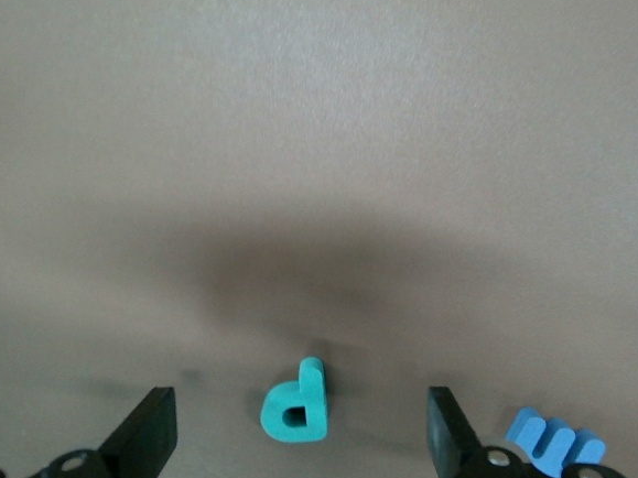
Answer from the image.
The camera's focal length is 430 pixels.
pixel 222,6 z-depth: 0.143 m
distance camera to pixel 429,390: 0.144 m
distance between pixel 579,206 and pixel 209,265: 0.140 m
pixel 429,390 / pixel 527,28 distance: 0.129 m
depth order pixel 213,470 vs pixel 527,28 - farther: pixel 213,470
